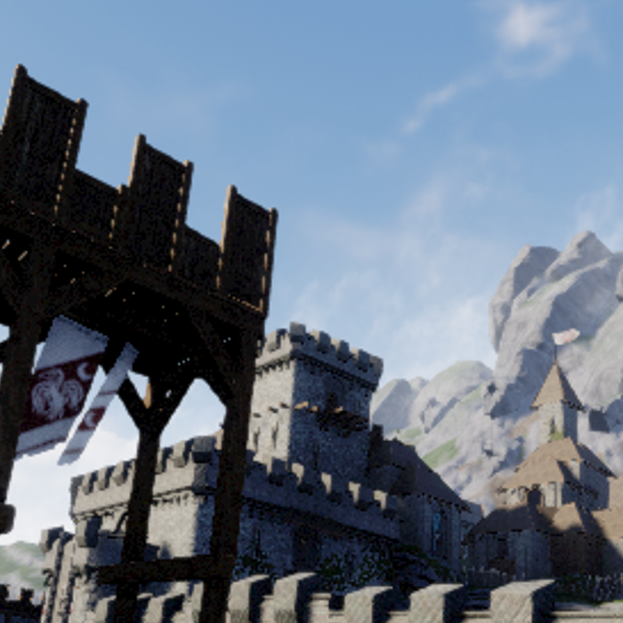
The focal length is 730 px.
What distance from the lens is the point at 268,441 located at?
64.8 meters

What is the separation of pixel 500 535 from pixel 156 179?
213 feet

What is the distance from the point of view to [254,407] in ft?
224

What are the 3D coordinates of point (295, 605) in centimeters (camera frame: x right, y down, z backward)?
(-66, 1162, -2740)

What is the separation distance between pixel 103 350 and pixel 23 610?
48.5 m

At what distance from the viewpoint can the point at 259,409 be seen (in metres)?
67.7

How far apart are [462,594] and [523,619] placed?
304 cm

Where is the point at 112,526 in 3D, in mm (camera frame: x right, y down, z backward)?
(-16163, 17452, -55563)

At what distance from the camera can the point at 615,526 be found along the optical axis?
227 feet

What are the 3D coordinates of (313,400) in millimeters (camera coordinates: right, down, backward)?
(-132, 8413, -66330)

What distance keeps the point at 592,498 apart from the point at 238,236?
7361cm

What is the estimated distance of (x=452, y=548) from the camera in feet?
209

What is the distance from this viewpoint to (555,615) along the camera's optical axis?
20.7 meters

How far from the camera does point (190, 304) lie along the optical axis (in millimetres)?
11950

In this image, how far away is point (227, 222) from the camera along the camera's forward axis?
13.1m

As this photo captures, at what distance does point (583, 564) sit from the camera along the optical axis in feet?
216
